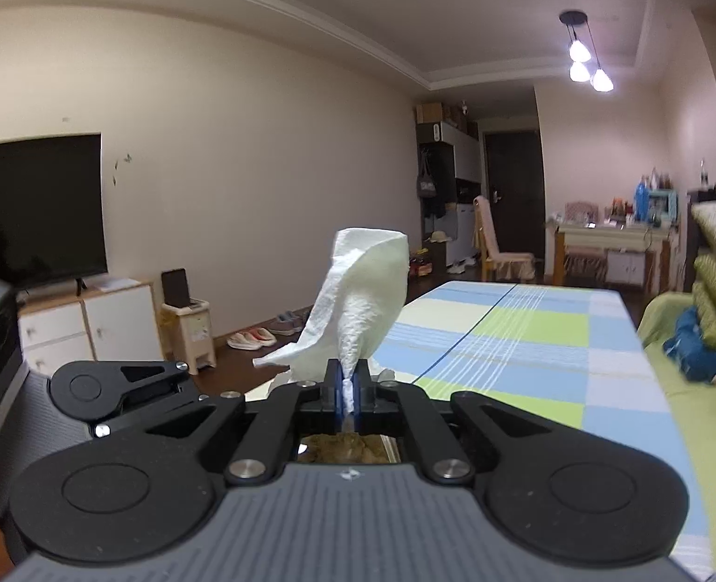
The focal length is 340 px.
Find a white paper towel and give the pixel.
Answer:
[362,292]

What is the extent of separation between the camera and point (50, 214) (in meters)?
1.22

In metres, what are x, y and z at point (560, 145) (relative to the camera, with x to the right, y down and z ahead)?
(2.452, -1.727, 3.461)

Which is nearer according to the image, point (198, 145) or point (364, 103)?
point (198, 145)

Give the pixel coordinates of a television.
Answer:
[40,209]

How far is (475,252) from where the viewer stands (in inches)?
193.97

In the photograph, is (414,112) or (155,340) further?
(414,112)

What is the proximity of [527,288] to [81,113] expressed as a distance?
7.802ft

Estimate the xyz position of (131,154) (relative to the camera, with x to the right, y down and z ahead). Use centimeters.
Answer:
(-140.2, -84.8, 173.8)

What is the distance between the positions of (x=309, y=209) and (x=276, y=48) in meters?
1.54

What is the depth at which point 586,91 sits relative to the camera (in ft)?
10.07

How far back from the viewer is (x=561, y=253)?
2383mm

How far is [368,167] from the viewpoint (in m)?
3.64

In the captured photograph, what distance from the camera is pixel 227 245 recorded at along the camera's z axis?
2406 millimetres

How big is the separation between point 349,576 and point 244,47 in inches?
123.87

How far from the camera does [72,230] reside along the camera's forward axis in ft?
4.39

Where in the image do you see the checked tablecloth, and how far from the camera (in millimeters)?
(520,339), 454 millimeters

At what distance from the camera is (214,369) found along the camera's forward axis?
1996 millimetres

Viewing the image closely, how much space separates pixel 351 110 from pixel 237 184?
5.537ft

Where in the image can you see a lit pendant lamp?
(586,62)

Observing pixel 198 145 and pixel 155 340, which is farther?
pixel 198 145
